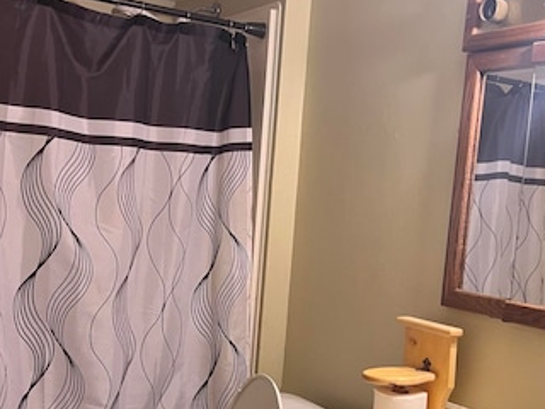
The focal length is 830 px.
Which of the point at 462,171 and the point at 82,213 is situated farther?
the point at 82,213

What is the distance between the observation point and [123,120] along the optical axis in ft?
8.02

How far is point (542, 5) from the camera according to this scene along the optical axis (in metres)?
1.78

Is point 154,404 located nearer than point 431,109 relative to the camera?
No

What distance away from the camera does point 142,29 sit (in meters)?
2.45

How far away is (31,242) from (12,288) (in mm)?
137

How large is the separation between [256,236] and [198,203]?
205 mm

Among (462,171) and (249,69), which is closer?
(462,171)

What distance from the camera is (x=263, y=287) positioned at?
2549mm

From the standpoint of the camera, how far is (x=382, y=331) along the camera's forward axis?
216cm

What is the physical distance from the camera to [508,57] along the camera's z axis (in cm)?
184

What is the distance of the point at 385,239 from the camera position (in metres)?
2.17

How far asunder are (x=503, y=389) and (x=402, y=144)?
0.68 m

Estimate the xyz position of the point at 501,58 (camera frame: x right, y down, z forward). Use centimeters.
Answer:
(51, -32, 186)

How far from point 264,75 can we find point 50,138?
68cm

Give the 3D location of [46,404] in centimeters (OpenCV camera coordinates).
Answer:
(-65, 57, 235)

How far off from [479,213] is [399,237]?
0.93 ft

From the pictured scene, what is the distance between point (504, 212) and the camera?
1.84 metres

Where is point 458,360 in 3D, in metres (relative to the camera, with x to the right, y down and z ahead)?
(0.44, 0.37, 1.92)

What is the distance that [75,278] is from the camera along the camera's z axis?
7.75ft

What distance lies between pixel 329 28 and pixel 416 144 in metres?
0.55
